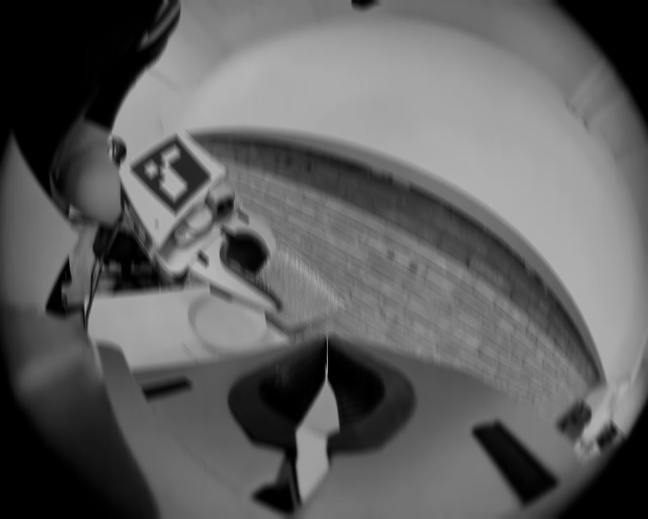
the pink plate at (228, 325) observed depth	16.5 inches
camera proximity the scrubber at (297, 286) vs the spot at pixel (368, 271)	The scrubber at (297, 286)
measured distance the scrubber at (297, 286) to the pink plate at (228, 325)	17.4 inches
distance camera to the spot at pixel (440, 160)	12.5 inches
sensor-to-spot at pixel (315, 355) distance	3.5 inches
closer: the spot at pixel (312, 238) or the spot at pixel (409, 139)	The spot at pixel (409, 139)
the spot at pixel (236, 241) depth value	6.2 inches
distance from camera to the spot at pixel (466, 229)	16.0 inches
